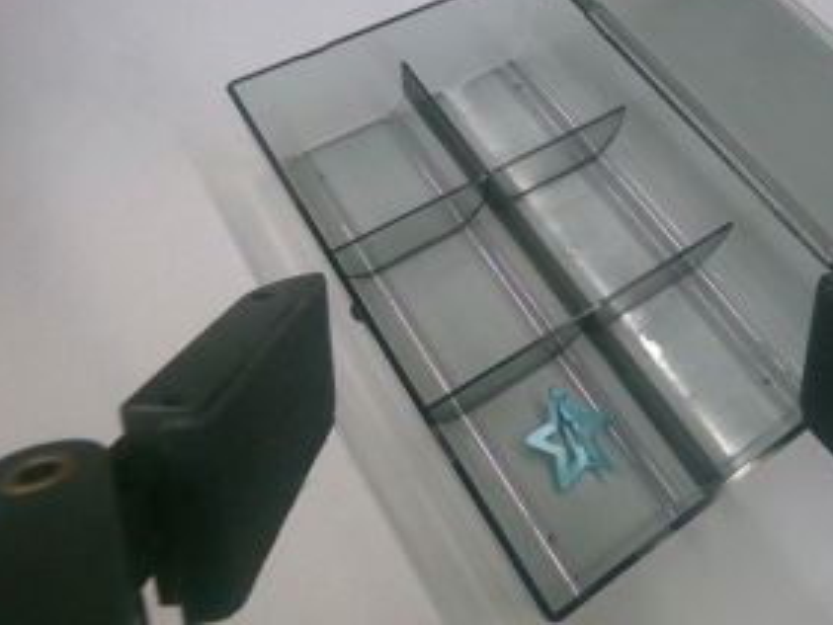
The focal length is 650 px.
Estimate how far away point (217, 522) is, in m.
0.066
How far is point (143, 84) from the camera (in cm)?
26.2
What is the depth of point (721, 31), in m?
0.291
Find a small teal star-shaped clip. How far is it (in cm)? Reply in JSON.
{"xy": [576, 425], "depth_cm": 20.5}
